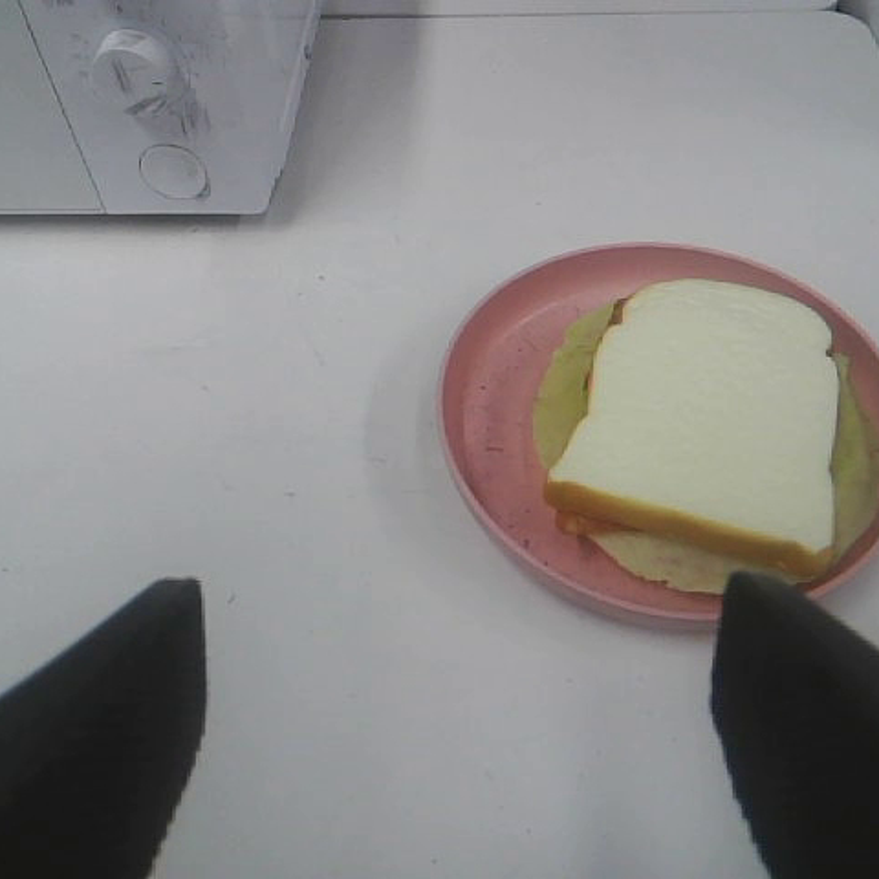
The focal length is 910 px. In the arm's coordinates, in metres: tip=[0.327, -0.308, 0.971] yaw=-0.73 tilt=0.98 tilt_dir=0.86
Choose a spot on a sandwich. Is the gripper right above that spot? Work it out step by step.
Sandwich: pixel (709, 416)
Going straight down, the gripper lands: below the image
Error right in the image ≈ 0.104 m
Error up in the image ≈ 0.170 m
Image right, in the arm's axes = (cos(yaw), sin(yaw)) = (cos(-0.73), sin(-0.73)) = (0.745, -0.667)
Image up, in the arm's axes = (-sin(yaw), cos(yaw)) = (0.667, 0.745)
Move = error right × image right + error up × image up = 0.104 × (0.745, -0.667) + 0.170 × (0.667, 0.745) = (0.191, 0.057) m
New position = tip + move = (0.327, -0.308) + (0.191, 0.057) = (0.518, -0.251) m
Length of the move = √(0.191² + 0.057²) = 0.199 m
Lined up (within 0.02 m)? 0.199 ≥ 0.02, so no
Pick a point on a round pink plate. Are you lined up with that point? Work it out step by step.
Round pink plate: pixel (488, 374)
Going straight down, the gripper lands: below the image
Error right in the image ≈ 0.016 m
Error up in the image ≈ 0.229 m
Image right, in the arm's axes = (cos(yaw), sin(yaw)) = (cos(-0.73), sin(-0.73)) = (0.745, -0.667)
Image up, in the arm's axes = (-sin(yaw), cos(yaw)) = (0.667, 0.745)
Move = error right × image right + error up × image up = 0.016 × (0.745, -0.667) + 0.229 × (0.667, 0.745) = (0.165, 0.160) m
New position = tip + move = (0.327, -0.308) + (0.165, 0.160) = (0.492, -0.148) m
Length of the move = √(0.165² + 0.160²) = 0.230 m
Lined up (within 0.02 m)? 0.230 ≥ 0.02, so no
